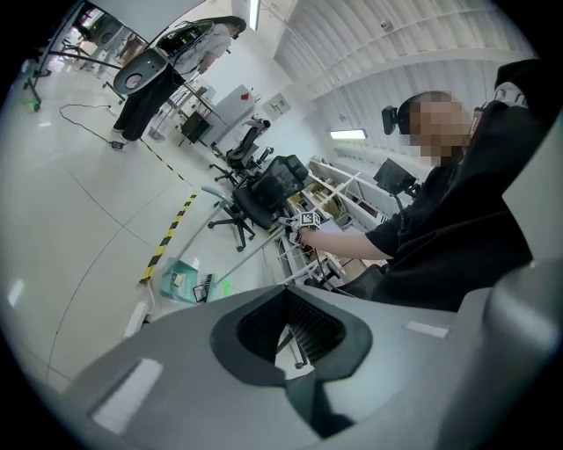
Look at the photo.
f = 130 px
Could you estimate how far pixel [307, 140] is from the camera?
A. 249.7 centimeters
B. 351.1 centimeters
B.
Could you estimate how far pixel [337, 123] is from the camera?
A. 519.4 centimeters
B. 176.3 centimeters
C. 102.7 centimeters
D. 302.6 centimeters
D.
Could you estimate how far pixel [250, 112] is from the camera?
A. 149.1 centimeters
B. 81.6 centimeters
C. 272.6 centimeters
C.
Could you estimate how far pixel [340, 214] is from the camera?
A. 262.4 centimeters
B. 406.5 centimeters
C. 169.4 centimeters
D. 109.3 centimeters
A.
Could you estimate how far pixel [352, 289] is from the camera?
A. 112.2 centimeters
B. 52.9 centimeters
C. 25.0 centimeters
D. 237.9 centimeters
A.
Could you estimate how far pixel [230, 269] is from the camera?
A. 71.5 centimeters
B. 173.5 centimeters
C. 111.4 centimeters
C.
